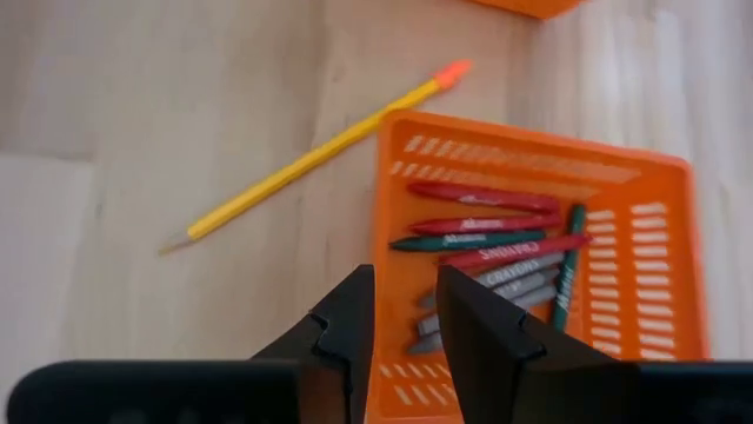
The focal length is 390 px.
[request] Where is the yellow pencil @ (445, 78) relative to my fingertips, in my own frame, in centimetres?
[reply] 2.8 cm to the right / 5.2 cm up / 12.6 cm forward
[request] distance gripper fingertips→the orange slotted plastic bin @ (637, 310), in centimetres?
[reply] 15.0 cm
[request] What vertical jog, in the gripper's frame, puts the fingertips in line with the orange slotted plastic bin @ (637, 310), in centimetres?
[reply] 5.6 cm down
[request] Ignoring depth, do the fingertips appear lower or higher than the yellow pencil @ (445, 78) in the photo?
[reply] lower
